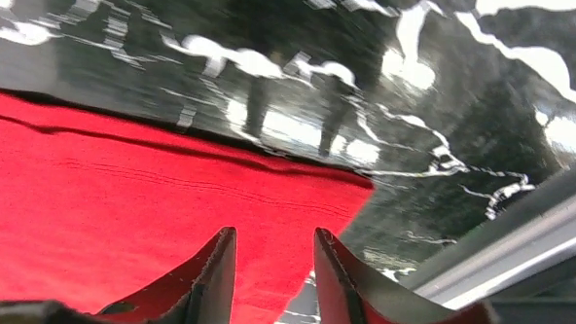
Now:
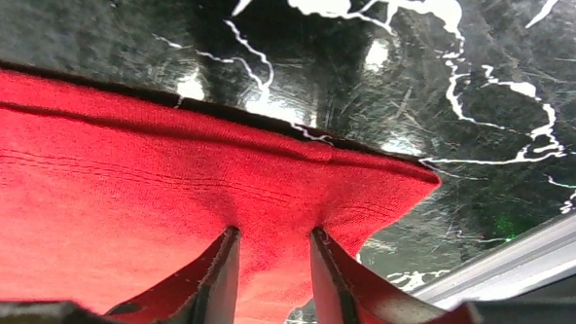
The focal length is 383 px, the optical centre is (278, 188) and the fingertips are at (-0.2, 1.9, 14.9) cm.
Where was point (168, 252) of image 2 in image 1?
[183, 241]
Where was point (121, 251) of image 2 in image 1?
[148, 239]
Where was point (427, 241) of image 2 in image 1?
[386, 240]
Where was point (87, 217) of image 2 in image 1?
[123, 210]
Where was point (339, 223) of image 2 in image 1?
[307, 220]
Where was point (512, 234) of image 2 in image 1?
[455, 236]
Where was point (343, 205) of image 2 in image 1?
[307, 206]
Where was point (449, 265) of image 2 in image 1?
[413, 263]
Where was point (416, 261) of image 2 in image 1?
[383, 258]
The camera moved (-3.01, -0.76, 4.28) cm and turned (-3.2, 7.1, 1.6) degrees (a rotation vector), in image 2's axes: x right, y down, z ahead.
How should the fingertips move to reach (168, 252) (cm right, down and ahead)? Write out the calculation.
In image 1: (183, 241)
Lens distortion: small
With the camera's turn undone = (183, 241) rotated by (3.2, -7.1, -1.6) degrees = (133, 224)
Shift in x = 133 - 168 = -35 px
Pixels from centre = 133 - 278 = -145 px
Depth = (focal length * move right - pixels from centre * move ahead) / shift = (383 * (-3.01) - (-145) * 4.28) / (-35) = (-1152.83 - (-620.6)) / (-35) = -532.23 / (-35) = 15.2 cm
Right of the camera = (x - centre x) * depth / focal length = (168 - 278) * 15.2 / 383 = -4.4 cm
Down from the camera = (y - centre y) * depth / focal length = (252 - 188) * 15.2 / 383 = 2.5 cm
From the fingertips = (right, down, depth) - fingertips = (-4.4, 2.5, 15.2) - (-0.2, 1.9, 14.9) = (-4.2, 0.6, 0.3) cm
Between the fingers? maybe
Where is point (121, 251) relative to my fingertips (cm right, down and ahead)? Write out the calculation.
In image 1: (148, 239)
Lens distortion: small
With the camera's turn undone = (148, 239) rotated by (3.2, -7.1, -1.6) degrees = (95, 224)
Shift in y = 224 - 251 = -27 px
Pixels from centre = 224 - 188 = 36 px
Depth = (focal length * move down - pixels from centre * move ahead) / shift = (383 * (-0.76) - 36 * 4.28) / (-27) = (-291.08 - 154.08) / (-27) = -445.16 / (-27) = 16.5 cm
Right of the camera = (x - centre x) * depth / focal length = (121 - 278) * 16.5 / 383 = -6.8 cm
Down from the camera = (y - centre y) * depth / focal length = (251 - 188) * 16.5 / 383 = 2.7 cm
From the fingertips = (right, down, depth) - fingertips = (-6.8, 2.7, 16.5) - (-0.2, 1.9, 14.9) = (-6.6, 0.8, 1.6) cm
Between the fingers? no
